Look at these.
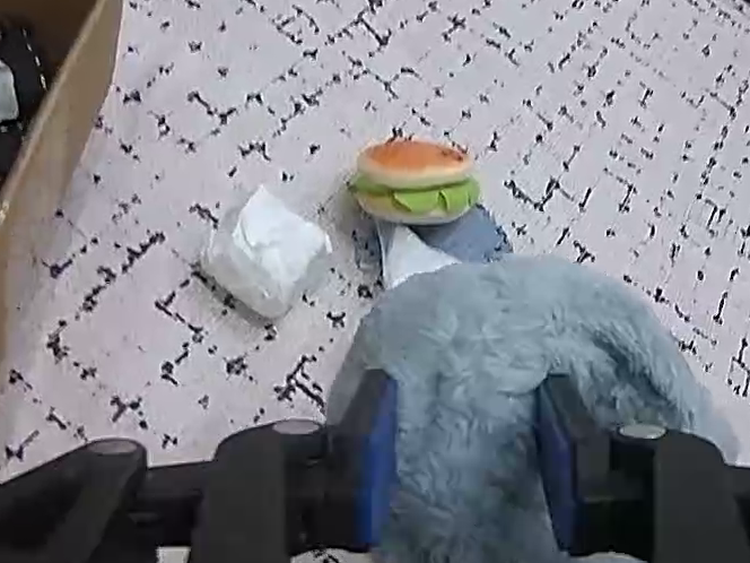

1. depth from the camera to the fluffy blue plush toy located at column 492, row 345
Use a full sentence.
The fluffy blue plush toy located at column 492, row 345 is at a depth of 0.153 meters.
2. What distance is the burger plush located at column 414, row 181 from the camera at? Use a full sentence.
The estimated depth of the burger plush located at column 414, row 181 from the camera is 0.347 meters.
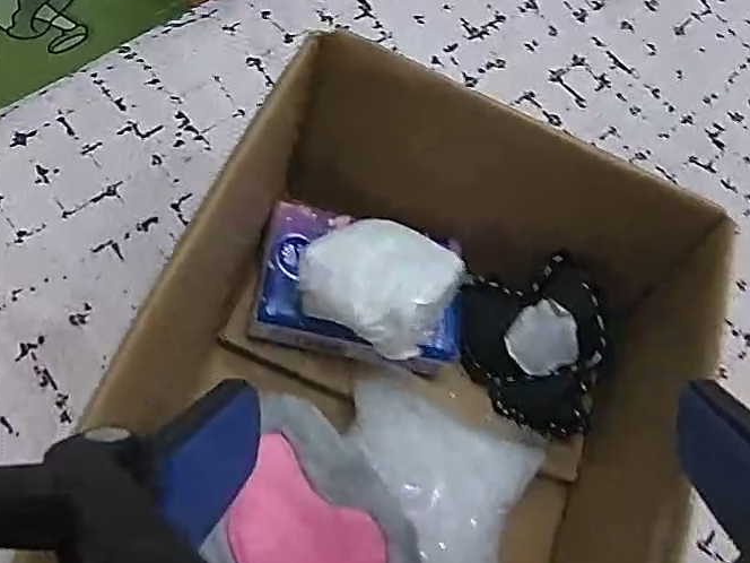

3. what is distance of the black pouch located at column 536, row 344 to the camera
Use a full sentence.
The estimated depth of the black pouch located at column 536, row 344 from the camera is 0.300 meters.
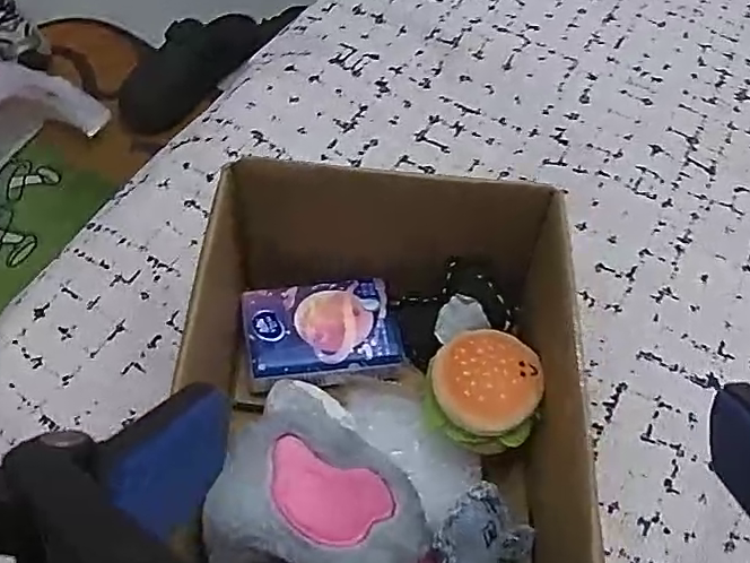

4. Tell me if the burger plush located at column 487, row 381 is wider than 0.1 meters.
No
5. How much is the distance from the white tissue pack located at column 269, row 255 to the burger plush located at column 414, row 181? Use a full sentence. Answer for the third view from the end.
The estimated distance from the burger plush located at column 414, row 181 to the white tissue pack located at column 269, row 255 is 0.068 meters.
